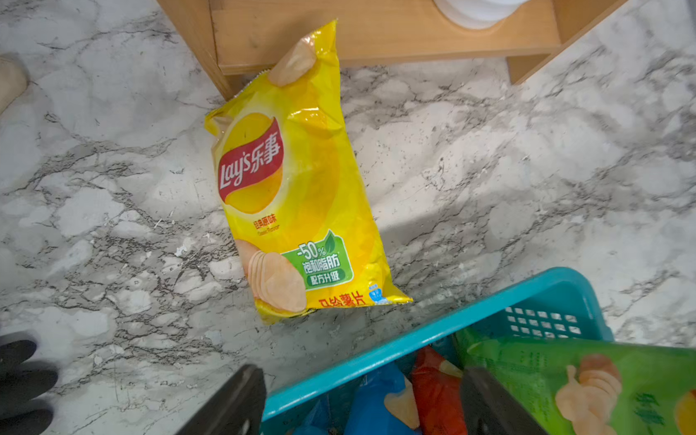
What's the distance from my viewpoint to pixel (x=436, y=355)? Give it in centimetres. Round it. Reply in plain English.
Roughly 30 cm from the viewpoint.
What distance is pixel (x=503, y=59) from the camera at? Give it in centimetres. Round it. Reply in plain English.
Maybe 36 cm.
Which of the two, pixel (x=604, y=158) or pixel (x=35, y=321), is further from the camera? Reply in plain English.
Pixel (x=604, y=158), it's more distant.
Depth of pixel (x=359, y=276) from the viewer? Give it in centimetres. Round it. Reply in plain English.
19 cm or so.
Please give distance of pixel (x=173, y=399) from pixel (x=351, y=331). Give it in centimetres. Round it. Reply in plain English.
Estimated: 19 cm.
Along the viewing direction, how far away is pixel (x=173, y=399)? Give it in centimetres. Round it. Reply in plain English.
I'd say 28 cm.
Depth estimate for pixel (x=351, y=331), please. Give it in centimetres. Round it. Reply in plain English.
Its depth is about 31 cm.
